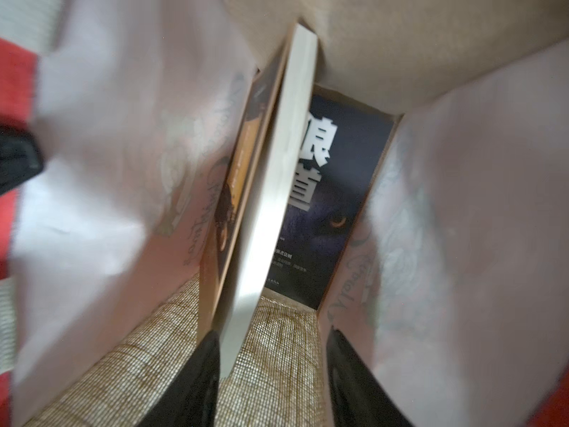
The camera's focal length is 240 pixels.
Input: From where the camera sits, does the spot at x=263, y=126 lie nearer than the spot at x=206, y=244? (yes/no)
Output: yes
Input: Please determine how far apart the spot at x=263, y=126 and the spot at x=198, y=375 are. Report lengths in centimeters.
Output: About 11.0 cm, straight-line.
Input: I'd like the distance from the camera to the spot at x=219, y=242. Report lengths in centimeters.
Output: Approximately 18.1 cm.
